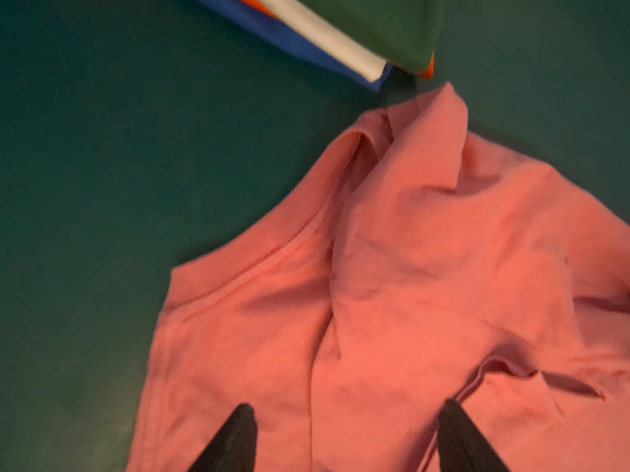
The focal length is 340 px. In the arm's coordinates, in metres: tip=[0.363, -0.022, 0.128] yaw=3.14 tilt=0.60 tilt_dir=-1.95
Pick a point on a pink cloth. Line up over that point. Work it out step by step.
Pink cloth: pixel (435, 275)
Spot straight below the gripper: (296, 320)
Offset right in the image ≈ 0.082 m
Offset up in the image ≈ 0.024 m
Image right, in the arm's axes = (cos(yaw), sin(yaw)) = (cos(3.14), sin(3.14)) = (-1.000, 0.002)
Image up, in the arm's axes = (-sin(yaw), cos(yaw)) = (-0.002, -1.000)
Move = offset right × image right + offset up × image up = 0.082 × (-1.000, 0.002) + 0.024 × (-0.002, -1.000) = (-0.082, -0.024) m
Target = tip + move = (0.363, -0.022) + (-0.082, -0.024) = (0.281, -0.046) m
Length of the move = √((-0.082)² + (-0.024)²) = 0.085 m
Lined up to begin with (within 0.02 m)? 0.085 ≥ 0.02, so no
